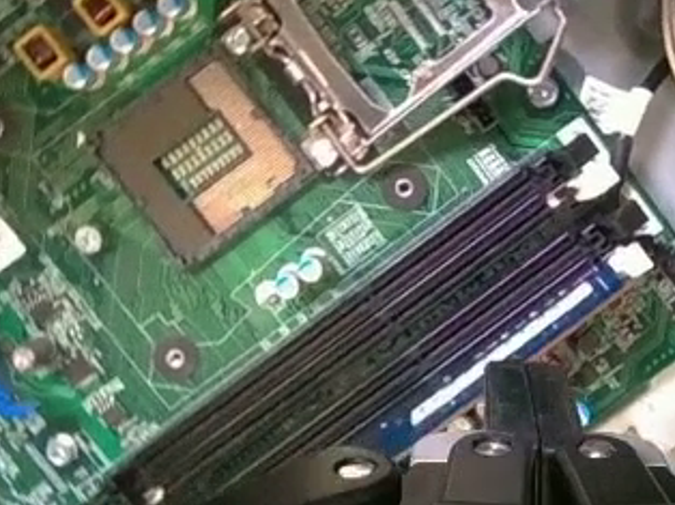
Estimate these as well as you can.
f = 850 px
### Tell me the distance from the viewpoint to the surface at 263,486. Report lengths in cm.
11 cm

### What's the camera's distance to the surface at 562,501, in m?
0.11 m

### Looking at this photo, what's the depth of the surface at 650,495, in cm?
10 cm

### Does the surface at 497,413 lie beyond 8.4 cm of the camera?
Yes

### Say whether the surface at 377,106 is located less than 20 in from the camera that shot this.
Yes

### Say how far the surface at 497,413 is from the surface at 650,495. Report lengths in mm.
41 mm

